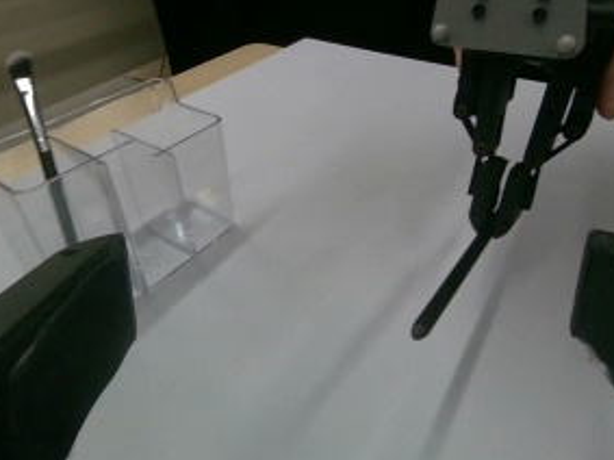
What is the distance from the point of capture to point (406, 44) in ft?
3.416

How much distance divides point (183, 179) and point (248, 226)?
0.076m

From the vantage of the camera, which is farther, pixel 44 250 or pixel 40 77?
pixel 40 77

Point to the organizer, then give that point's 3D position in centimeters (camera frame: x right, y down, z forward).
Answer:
(170, 165), at (-7.9, -3.7, 27.0)

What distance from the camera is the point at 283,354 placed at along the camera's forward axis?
25.8cm

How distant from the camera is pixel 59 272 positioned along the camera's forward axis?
0.074 meters

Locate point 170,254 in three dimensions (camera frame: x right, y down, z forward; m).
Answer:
(-0.087, 0.016, 0.299)

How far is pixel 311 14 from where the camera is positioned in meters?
1.206

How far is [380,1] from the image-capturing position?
103.5 centimetres

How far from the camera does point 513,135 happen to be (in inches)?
17.27

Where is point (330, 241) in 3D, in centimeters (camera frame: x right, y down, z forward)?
(1.7, 0.8, 33.1)

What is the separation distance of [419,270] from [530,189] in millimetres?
89

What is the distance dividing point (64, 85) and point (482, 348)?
1.641 m

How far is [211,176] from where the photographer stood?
30.3cm

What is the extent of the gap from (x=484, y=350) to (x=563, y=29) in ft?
0.549

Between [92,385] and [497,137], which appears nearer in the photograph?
[92,385]

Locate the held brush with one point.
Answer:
[452,285]

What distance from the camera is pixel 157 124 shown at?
1.045 ft

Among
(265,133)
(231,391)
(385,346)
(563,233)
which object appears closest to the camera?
(231,391)
